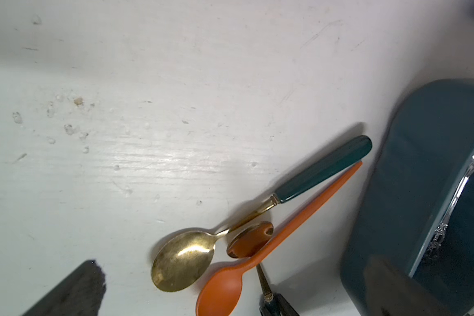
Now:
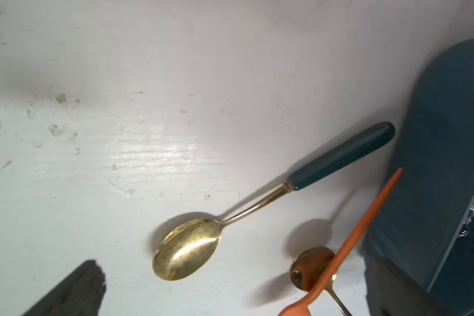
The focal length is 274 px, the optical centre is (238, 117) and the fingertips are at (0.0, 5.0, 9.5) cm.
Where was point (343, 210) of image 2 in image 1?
[324, 228]
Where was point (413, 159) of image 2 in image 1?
[386, 181]
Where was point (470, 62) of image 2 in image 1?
[439, 99]
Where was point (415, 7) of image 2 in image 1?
[395, 47]
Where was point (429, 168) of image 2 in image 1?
[401, 192]
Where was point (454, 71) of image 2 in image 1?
[426, 106]
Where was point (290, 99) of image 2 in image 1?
[280, 118]
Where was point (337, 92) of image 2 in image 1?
[322, 115]
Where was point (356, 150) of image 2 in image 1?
[337, 163]
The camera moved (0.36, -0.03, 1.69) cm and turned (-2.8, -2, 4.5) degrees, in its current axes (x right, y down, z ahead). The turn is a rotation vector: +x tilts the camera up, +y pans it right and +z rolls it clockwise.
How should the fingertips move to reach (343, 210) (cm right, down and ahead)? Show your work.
Same point in image 1: (324, 228)
Lens distortion: small
Corrected for the turn = (324, 228) rotated by (2.8, 2, -4.5) degrees = (341, 207)
Disparity in y = 207 - 210 = -3 px, too small to triangulate
Depth by eye ≈ 23.4 cm
Right of the camera ≈ 9.0 cm
Down from the camera ≈ 7.5 cm
Offset = (right, down, depth) - fingertips = (9.0, 7.5, 23.4) - (0.0, 5.0, 9.5) = (9.0, 2.5, 13.9) cm
Between the fingers? no
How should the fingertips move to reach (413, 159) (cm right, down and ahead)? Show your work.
Same point in image 1: (386, 181)
Lens distortion: small, but non-square pixels can throw off triangulation
Depth by eye ≈ 20.5 cm
Right of the camera ≈ 13.1 cm
Down from the camera ≈ 2.9 cm
Offset = (right, down, depth) - fingertips = (13.1, 2.9, 20.5) - (0.0, 5.0, 9.5) = (13.1, -2.1, 11.0) cm
Between the fingers? no
